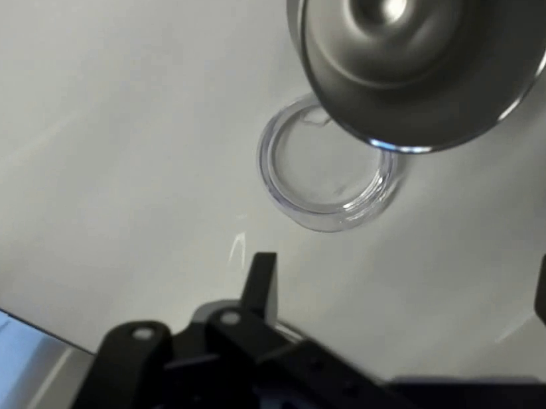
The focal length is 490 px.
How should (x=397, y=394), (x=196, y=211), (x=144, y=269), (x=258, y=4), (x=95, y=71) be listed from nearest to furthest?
1. (x=397, y=394)
2. (x=258, y=4)
3. (x=95, y=71)
4. (x=196, y=211)
5. (x=144, y=269)

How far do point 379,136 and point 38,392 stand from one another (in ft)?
1.10

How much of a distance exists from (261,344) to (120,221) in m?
0.23

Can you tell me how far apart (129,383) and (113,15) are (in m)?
0.21

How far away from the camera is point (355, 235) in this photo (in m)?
0.31

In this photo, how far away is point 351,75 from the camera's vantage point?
0.22 metres

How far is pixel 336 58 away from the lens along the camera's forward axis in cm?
22.4

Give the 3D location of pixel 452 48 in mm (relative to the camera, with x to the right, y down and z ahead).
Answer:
(80, -70, 213)

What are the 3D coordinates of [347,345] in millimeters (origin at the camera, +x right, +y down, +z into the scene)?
(55, 104, 353)

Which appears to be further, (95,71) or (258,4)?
(95,71)

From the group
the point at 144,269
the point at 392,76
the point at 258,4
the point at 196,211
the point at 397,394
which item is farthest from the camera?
the point at 144,269

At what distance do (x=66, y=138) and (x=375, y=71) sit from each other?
0.18 m

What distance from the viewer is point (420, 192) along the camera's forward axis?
29.3 cm

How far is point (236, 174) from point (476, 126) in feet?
0.54

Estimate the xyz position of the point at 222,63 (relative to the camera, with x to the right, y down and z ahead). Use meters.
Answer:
(-0.026, -0.075, 0.264)

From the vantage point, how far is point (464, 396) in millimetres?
88

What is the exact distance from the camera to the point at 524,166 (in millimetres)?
281

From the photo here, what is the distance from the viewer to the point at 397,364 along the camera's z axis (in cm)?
35.9

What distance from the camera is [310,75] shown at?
0.15 meters

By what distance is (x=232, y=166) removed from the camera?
0.29 m

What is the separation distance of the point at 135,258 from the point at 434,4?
23.3 centimetres

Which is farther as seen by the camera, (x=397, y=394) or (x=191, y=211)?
(x=191, y=211)

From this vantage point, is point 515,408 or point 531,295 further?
point 531,295
